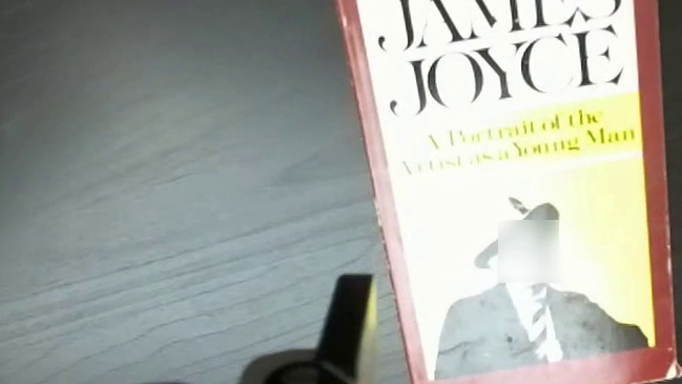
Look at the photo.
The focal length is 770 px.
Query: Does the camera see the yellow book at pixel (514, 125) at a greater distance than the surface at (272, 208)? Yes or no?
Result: No
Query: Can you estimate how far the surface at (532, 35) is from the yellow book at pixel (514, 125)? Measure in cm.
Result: 3.0 cm or so.
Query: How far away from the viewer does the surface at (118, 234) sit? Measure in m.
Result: Roughly 0.308 m.
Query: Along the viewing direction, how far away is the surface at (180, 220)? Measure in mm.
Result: Looks like 304 mm.
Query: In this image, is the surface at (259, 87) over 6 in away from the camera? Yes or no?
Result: Yes
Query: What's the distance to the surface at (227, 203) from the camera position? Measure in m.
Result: Around 0.301 m.
